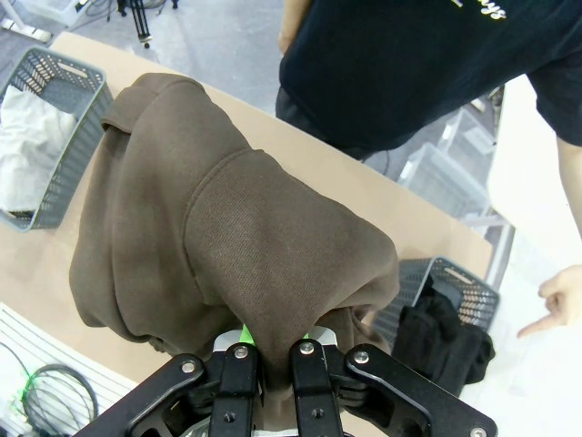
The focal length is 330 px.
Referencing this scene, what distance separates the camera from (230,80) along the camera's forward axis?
59.33 inches

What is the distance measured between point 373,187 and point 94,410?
2.848 ft

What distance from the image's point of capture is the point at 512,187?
0.79 m

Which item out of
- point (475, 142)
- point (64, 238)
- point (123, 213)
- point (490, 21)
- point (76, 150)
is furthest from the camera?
point (475, 142)

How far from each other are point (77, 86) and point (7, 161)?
230mm

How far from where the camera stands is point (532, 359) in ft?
4.16

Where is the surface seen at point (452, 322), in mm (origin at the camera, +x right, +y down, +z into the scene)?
(303, 181, 552)

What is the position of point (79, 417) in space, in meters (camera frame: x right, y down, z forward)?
(-0.549, 0.499, 0.633)

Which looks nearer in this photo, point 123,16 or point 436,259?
point 436,259

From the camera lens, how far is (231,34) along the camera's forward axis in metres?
1.53

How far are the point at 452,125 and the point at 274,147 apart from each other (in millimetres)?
1446

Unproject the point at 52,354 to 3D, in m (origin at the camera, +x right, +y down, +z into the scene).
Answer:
(-0.597, 0.323, 0.633)

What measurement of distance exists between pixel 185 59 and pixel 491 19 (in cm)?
151.7

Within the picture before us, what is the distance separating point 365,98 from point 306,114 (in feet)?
0.75

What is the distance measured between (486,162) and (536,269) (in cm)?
74.7

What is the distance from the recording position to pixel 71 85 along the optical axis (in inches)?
21.54

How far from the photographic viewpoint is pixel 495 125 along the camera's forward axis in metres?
1.94

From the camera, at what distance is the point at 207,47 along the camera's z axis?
1.49 m

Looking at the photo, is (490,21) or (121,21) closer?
(490,21)

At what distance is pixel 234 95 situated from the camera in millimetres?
1504

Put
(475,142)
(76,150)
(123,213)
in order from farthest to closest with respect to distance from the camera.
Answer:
(475,142) → (76,150) → (123,213)

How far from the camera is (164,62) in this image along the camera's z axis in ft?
4.70
